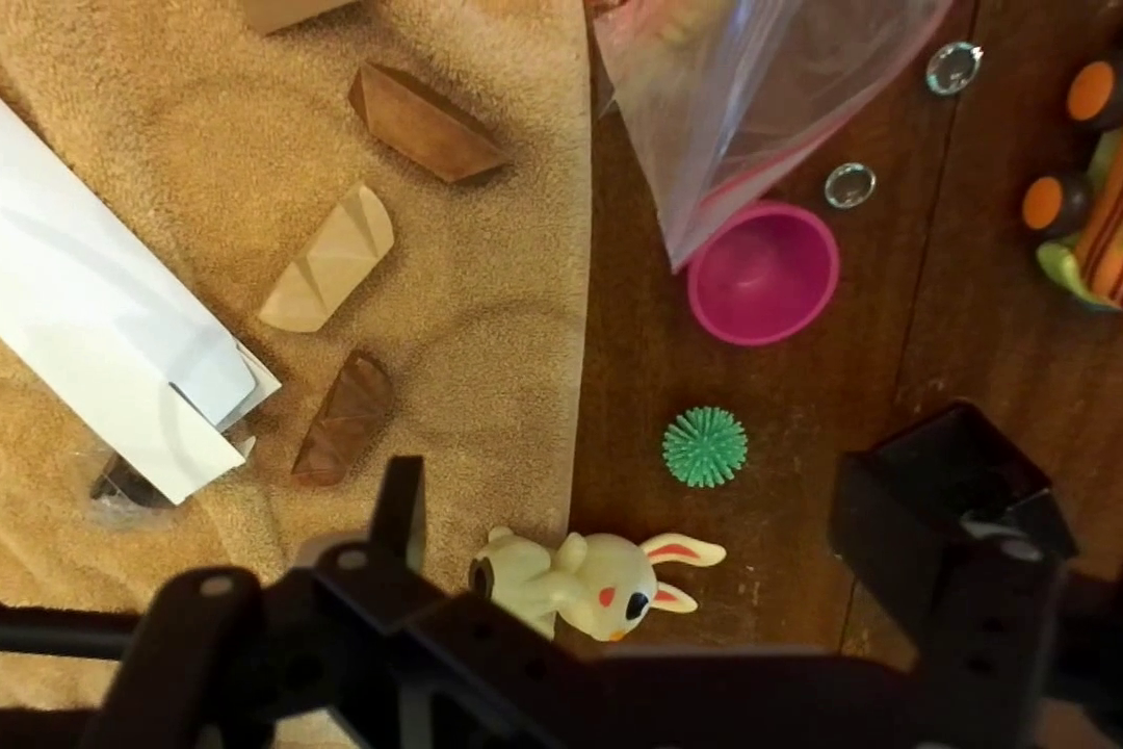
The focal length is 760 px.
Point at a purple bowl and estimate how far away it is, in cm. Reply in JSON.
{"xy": [761, 273], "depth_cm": 33.5}
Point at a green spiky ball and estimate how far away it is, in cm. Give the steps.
Pixel: (703, 447)
Opposite edges: (661, 447), (748, 447)
Size in pixels = 748 - 661 = 87 px
Actual size ≈ 4.0 cm
Depth = focal length × actual size / size in pixels = 760 × 4.0 / 87 = 34.9 cm
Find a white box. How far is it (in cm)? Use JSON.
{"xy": [28, 260], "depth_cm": 26.0}
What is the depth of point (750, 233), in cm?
32.0
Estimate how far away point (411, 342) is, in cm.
34.9
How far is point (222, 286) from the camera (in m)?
0.328
